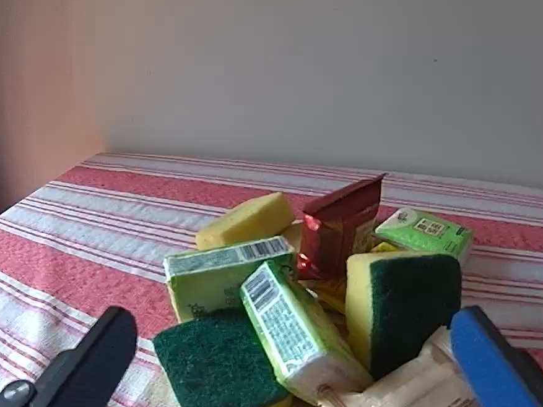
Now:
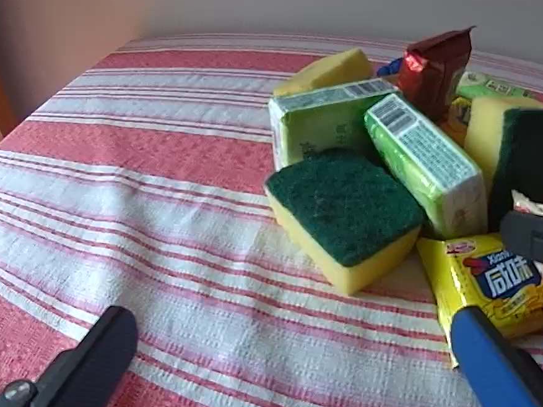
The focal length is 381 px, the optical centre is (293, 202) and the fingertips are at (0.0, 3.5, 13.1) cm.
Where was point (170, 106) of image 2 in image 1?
[109, 237]
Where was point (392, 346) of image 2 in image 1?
out of view
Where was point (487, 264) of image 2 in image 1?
out of view
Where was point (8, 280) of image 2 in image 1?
out of view
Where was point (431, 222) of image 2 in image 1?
[297, 395]
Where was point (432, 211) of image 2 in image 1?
[289, 389]
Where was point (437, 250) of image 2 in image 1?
out of view
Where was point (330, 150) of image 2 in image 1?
[219, 311]
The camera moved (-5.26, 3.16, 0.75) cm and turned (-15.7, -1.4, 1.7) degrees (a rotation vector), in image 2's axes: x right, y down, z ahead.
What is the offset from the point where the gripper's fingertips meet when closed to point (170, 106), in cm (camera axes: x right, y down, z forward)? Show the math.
Match in image 1: (109, 237)
Lens distortion: too large to triangulate
Depth ≈ 30.4 cm
Right of the camera ≈ -10.4 cm
Down from the camera ≈ -8.1 cm
Offset = (right, down, depth) - fingertips = (-10.4, -8.1, 30.4) - (0.0, 3.5, 13.1) = (-10.4, -11.6, 17.3) cm
Would closing now pinch that exact spot? no
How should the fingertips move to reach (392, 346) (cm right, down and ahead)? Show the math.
Match in image 1: out of view, so can't triangulate
Depth ≈ 14.2 cm
Right of the camera ≈ 4.0 cm
Down from the camera ≈ 5.8 cm
Offset = (right, down, depth) - fingertips = (4.0, 5.8, 14.2) - (0.0, 3.5, 13.1) = (4.0, 2.3, 1.1) cm
Would closing now pinch that exact spot? no
